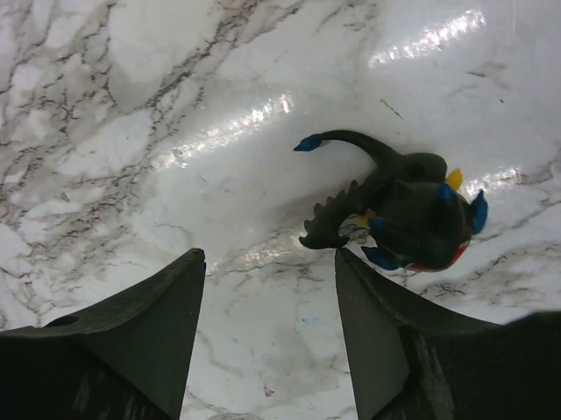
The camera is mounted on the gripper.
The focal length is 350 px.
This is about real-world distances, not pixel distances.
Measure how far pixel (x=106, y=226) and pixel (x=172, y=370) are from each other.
About 5.6 inches.
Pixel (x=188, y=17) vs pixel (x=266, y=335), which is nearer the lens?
Pixel (x=188, y=17).
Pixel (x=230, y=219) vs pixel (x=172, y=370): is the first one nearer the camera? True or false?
False.
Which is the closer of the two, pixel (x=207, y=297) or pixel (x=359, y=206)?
Pixel (x=359, y=206).
